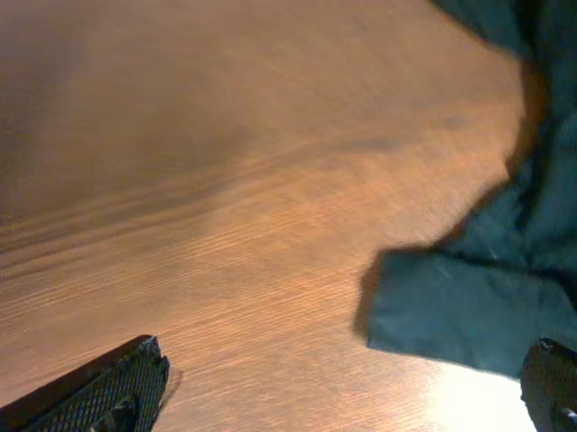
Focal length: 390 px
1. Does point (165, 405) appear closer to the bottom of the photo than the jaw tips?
Yes.
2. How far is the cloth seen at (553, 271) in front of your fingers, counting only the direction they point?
6 in.
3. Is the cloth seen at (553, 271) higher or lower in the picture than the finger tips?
Higher.
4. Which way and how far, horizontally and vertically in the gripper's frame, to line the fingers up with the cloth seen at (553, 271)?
Right by 5 in, down by 3 in.
